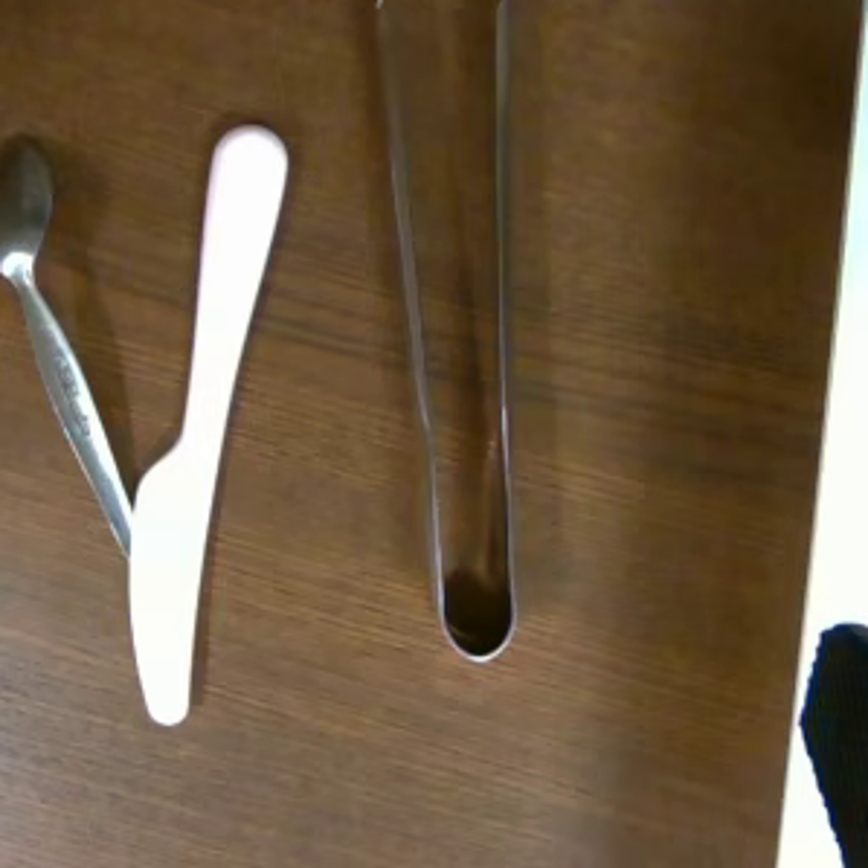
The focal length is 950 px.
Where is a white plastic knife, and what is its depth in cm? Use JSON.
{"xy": [175, 492], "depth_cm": 27.7}
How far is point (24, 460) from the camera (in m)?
0.282
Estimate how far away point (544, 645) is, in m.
0.269
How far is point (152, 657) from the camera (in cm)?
27.7
